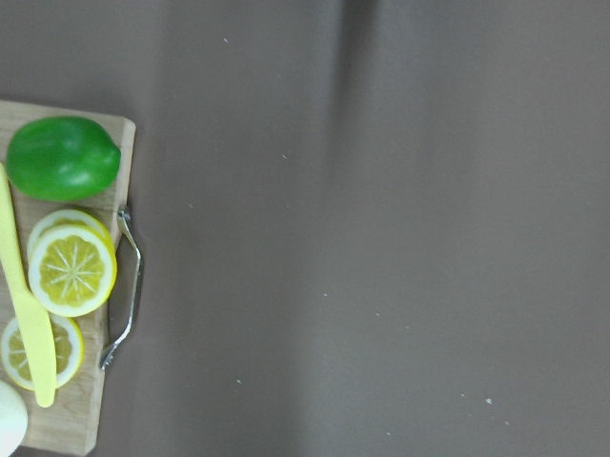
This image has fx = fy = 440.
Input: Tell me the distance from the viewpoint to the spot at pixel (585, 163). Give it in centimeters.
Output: 30 cm
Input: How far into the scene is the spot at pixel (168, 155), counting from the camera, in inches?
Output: 12 in
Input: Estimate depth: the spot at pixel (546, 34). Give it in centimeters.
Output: 30 cm
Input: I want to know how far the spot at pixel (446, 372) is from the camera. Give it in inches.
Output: 12 in
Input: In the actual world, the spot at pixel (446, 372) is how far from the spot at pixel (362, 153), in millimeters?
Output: 165 mm
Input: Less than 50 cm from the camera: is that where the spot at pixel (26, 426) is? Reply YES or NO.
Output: YES
